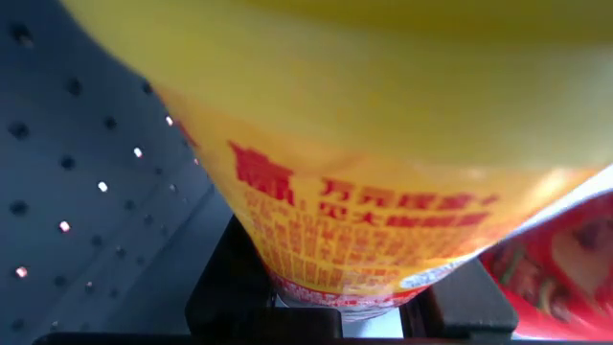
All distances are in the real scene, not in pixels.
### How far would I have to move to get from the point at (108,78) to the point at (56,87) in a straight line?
~2.1 cm

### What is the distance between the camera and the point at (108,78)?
~13.4 cm

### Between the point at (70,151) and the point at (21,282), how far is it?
~6.7 cm

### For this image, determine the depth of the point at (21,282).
~14.3 cm

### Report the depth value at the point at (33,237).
~13.7 cm

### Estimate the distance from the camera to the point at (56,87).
~11.8 cm

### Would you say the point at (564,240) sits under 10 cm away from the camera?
no

